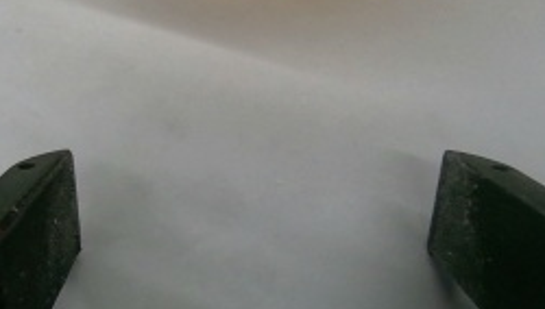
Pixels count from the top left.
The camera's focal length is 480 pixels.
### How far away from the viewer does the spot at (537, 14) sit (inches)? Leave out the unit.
5.6

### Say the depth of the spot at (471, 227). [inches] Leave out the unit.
3.3

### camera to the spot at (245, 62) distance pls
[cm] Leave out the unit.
12.7

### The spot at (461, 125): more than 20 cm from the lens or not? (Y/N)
N

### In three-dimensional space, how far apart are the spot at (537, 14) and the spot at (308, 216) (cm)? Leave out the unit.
9.1

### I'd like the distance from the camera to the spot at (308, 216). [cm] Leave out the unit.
10.8

